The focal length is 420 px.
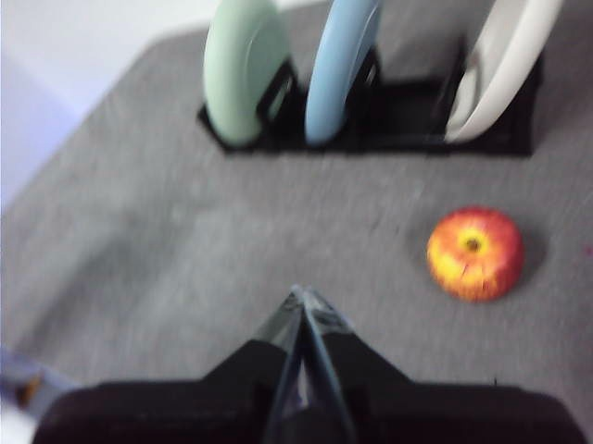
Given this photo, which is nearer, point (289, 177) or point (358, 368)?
point (358, 368)

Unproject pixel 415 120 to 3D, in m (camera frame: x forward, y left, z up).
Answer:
(0.490, -0.131, 0.117)

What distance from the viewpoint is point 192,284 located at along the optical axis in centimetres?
48.7

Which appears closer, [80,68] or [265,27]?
[265,27]

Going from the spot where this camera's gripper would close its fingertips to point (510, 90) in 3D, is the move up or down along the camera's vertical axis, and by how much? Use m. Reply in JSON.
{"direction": "up", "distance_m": 0.128}

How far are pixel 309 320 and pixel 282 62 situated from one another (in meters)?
0.50

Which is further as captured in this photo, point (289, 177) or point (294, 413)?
point (289, 177)

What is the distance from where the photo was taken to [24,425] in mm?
463

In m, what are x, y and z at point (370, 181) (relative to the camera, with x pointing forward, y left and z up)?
(0.472, -0.075, 0.044)

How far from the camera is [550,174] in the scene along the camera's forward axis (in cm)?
38.8

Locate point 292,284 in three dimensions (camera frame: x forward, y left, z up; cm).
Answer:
(43.1, 1.2, -6.6)

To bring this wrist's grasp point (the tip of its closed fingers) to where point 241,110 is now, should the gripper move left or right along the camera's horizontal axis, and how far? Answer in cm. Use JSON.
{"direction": "left", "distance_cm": 7.3}

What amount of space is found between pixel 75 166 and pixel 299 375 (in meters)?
0.81

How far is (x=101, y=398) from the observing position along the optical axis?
0.180ft

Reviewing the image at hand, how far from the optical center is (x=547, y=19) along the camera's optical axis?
11.55 inches

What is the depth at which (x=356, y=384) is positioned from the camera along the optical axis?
0.249 feet

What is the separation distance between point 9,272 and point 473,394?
0.78 m

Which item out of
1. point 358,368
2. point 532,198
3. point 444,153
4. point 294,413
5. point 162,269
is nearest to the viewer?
point 358,368

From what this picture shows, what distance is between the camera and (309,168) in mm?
524

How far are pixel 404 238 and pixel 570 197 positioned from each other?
0.15 m

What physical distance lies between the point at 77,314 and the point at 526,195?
1.754 feet

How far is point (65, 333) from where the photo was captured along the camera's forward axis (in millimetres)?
523

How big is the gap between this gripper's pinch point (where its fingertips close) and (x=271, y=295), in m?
0.31

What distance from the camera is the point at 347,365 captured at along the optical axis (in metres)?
0.09

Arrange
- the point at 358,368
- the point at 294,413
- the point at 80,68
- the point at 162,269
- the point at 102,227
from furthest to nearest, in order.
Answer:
1. the point at 80,68
2. the point at 102,227
3. the point at 162,269
4. the point at 294,413
5. the point at 358,368

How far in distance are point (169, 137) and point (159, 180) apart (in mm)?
108

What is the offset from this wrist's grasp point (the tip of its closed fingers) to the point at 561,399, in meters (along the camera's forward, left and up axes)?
(0.154, -0.177, -0.097)
